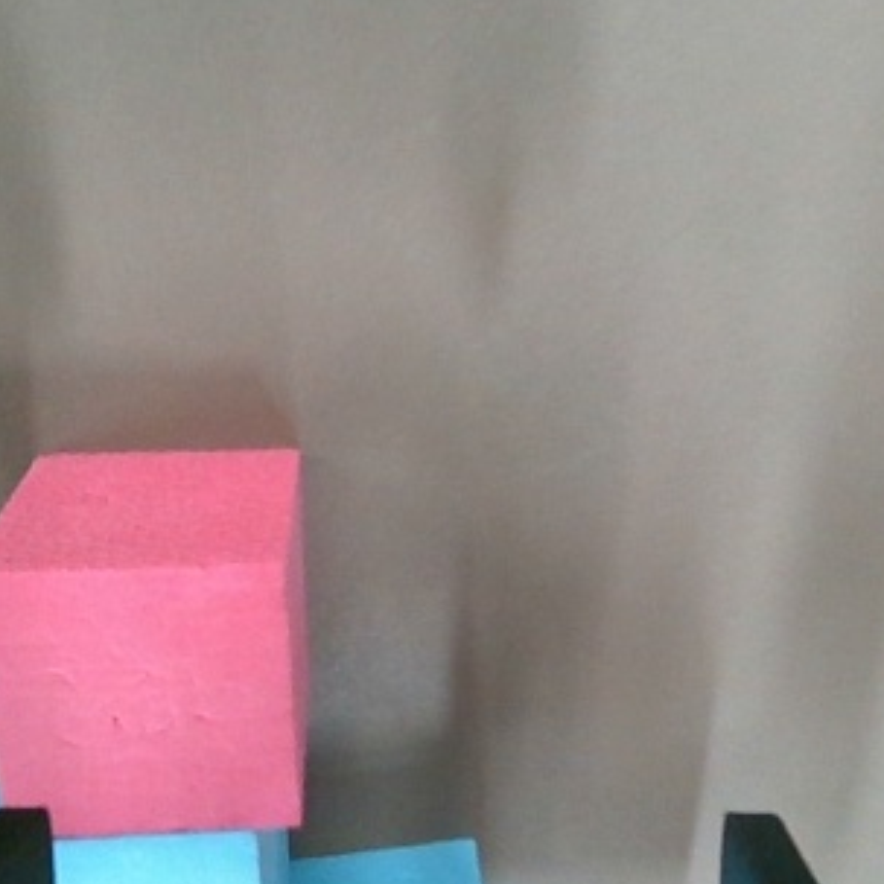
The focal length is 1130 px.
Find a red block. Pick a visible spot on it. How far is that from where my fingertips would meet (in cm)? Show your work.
Where the fingertips would meet: at (387, 877), depth ≈ 16.4 cm
Red block: at (135, 596), depth ≈ 21.2 cm
Forward = object depth - fingertip depth = 21.2 - 16.4 = 4.8 cm
Right of the fingertips ≈ -5.0 cm
Down from the fingertips ≈ -3.5 cm
Total distance = √(forward² + right² + down²) = √(4.8² + (-5.0)² + (-3.5)²) = 7.8 cm
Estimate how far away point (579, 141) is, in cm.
24.4
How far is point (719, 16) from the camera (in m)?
0.24
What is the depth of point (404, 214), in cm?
24.7
